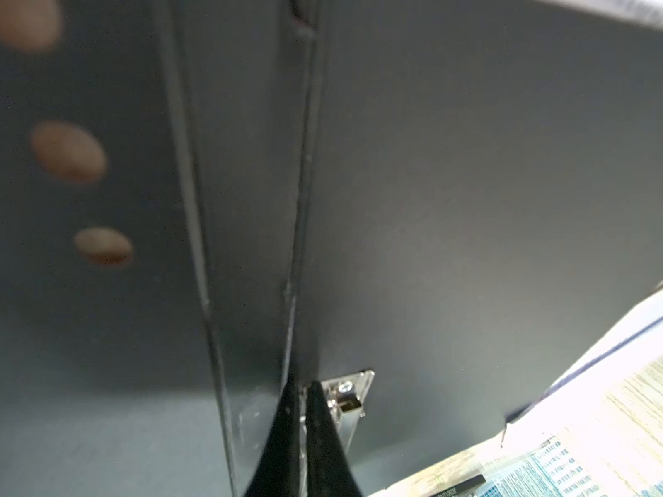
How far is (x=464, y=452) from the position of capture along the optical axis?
31.2 centimetres

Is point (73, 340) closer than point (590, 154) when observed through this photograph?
Yes

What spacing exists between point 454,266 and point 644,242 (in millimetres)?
108

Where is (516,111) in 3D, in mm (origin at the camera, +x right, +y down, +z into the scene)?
(41, -29, 65)

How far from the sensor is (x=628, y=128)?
82 millimetres

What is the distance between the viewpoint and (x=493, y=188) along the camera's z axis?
0.248ft

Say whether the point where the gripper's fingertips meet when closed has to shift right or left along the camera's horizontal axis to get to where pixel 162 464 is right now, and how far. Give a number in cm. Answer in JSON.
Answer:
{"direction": "left", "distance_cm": 5.6}

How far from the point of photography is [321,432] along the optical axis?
0.075 metres

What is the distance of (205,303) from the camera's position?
0.214 feet

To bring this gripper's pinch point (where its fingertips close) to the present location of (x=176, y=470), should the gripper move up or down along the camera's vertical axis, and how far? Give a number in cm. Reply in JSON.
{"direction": "down", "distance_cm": 3.1}

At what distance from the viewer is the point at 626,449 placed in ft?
1.640

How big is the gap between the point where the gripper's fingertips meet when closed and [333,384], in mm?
15

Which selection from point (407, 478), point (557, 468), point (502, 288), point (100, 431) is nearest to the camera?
point (100, 431)

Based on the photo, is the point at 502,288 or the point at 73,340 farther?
the point at 502,288

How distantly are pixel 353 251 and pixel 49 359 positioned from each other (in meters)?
0.072

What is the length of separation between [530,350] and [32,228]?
0.698 feet

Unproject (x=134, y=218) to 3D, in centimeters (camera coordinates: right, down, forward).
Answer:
(-3.6, -0.5, 4.9)

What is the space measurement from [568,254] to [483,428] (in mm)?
209

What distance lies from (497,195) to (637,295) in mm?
176

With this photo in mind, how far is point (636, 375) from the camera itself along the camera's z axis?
48.8cm

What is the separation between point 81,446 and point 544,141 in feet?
0.492

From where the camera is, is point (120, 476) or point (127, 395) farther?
point (120, 476)

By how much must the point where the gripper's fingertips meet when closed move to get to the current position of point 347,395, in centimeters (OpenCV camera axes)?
(1.2, 0.7, 2.2)

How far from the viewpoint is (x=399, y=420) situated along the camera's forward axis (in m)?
0.159

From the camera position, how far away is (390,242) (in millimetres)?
75

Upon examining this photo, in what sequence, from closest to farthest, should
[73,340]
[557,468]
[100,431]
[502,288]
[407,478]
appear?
1. [73,340]
2. [100,431]
3. [502,288]
4. [407,478]
5. [557,468]

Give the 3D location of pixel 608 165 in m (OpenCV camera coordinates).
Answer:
(0.083, -0.024, 0.089)
